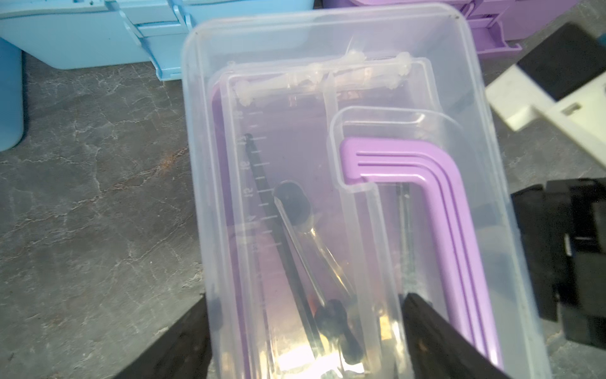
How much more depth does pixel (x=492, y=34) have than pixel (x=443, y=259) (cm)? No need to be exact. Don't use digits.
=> Ten centimetres
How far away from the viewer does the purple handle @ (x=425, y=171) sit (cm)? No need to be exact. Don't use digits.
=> Ten centimetres
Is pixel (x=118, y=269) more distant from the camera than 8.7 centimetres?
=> Yes
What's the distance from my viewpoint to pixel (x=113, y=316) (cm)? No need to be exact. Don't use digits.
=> Nineteen centimetres
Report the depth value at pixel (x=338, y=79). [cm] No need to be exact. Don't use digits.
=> Twelve centimetres
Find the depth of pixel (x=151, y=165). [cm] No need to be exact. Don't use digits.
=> Twenty centimetres
